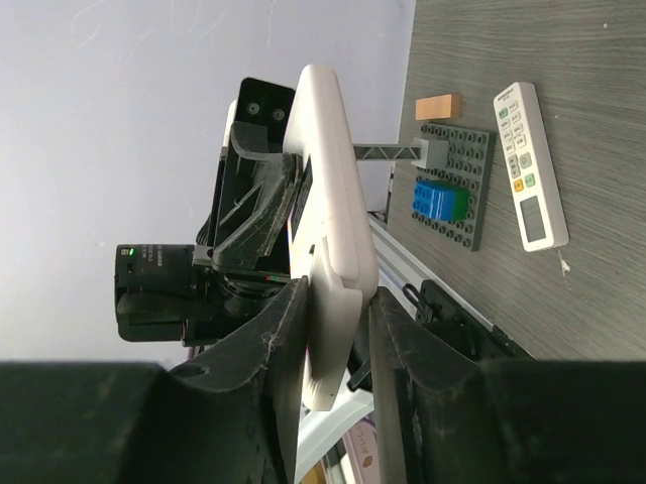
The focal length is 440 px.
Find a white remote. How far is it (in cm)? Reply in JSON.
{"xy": [516, 110], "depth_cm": 38.4}
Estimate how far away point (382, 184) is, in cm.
73.3
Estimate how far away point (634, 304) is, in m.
0.32
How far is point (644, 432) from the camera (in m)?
0.03
